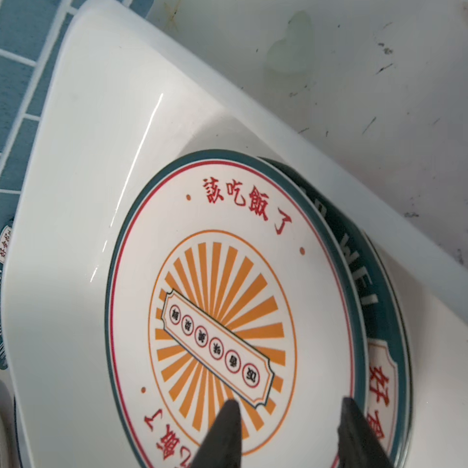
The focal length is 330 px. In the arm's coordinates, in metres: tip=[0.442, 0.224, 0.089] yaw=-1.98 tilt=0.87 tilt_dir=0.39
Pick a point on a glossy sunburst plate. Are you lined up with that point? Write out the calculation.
Glossy sunburst plate: at (213, 275)
Going straight down, the gripper lands at: (353, 375)
Error right in the image: about -0.084 m
Error up in the image: about 0.033 m
Image right, in the arm's axes = (cos(yaw), sin(yaw)) = (cos(-1.98), sin(-1.98)) = (-0.398, -0.917)
Image up, in the arm's axes = (-sin(yaw), cos(yaw)) = (0.917, -0.398)
Move = error right * image right + error up * image up = -0.084 * (-0.398, -0.917) + 0.033 * (0.917, -0.398) = (0.064, 0.064) m
Goal = tip + move = (0.442, 0.224) + (0.064, 0.064) = (0.506, 0.288) m
Distance to move = sqrt(0.064^2 + 0.064^2) = 0.091 m
Lined up (within 0.02 m)? 0.091 >= 0.02, so no
